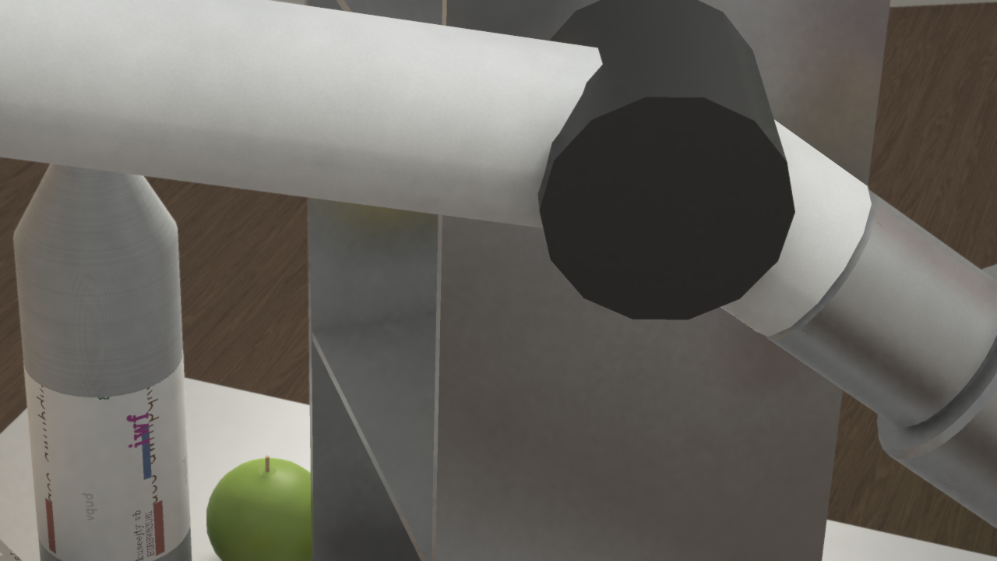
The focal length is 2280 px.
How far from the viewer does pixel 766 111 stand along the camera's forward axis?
772 mm

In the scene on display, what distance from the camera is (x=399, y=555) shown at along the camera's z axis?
50.08 inches

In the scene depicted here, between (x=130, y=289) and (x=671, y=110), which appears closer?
(x=671, y=110)

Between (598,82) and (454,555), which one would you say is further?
(454,555)

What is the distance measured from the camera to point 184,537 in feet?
4.329

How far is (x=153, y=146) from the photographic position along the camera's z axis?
74.3cm

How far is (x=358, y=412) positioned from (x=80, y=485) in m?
0.226

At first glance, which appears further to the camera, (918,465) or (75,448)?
(75,448)

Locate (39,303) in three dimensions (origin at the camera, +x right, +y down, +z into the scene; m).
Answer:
(-0.245, 0.012, 1.217)

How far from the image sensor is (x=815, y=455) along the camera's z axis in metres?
1.034

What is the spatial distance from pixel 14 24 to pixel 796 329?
284 millimetres

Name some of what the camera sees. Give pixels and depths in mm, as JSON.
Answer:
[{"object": "bottle", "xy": [103, 368], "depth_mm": 1227}]

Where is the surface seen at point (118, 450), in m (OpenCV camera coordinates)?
(-0.210, 0.094, 1.254)

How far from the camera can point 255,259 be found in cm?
328.7

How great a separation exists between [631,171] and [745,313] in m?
0.081

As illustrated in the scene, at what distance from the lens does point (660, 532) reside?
102.7cm

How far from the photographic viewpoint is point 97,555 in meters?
1.287

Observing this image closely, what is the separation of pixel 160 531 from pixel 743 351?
17.32 inches
